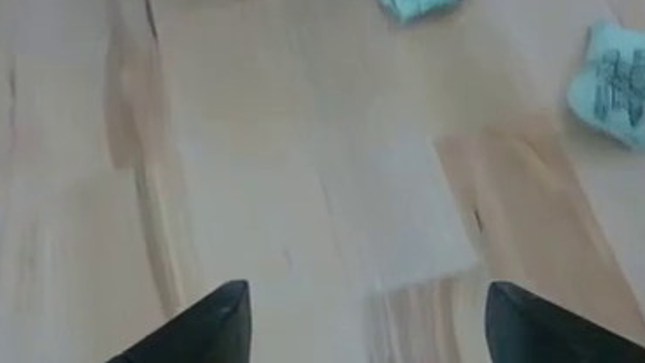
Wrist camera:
**Question:** Tell me the distance from the viewpoint to the point at (545, 286). I need it in centimeters.
**Answer:** Around 17.9 cm

**Question:** Give me the depth of the point at (567, 216). I need it in centimeters.
**Answer:** Around 18.8 cm

**Question:** Where along the depth axis is the point at (491, 102), counting from the camera? I need it in centimeters.
**Answer:** Around 20.7 cm

**Question:** Estimate the camera's range to the point at (137, 362). I need it in centimeters.
**Answer:** Around 7.0 cm

